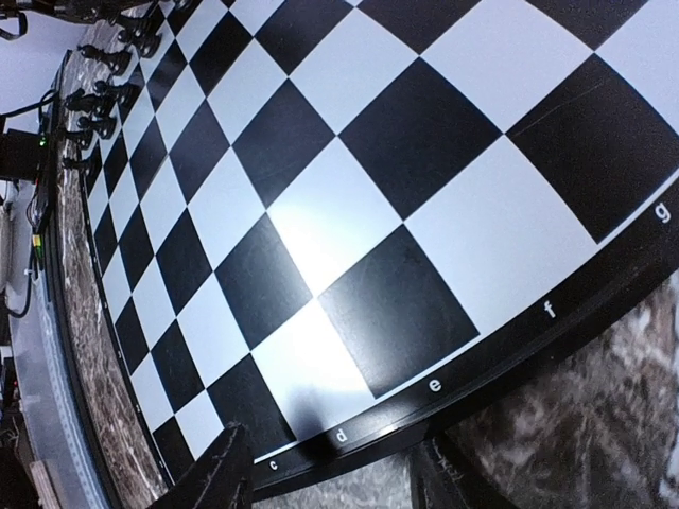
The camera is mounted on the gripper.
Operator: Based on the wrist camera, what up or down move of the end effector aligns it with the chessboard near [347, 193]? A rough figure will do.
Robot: up 0.06 m
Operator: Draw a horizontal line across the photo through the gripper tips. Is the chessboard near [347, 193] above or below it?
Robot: above
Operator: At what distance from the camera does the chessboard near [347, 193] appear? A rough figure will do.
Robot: 0.10 m
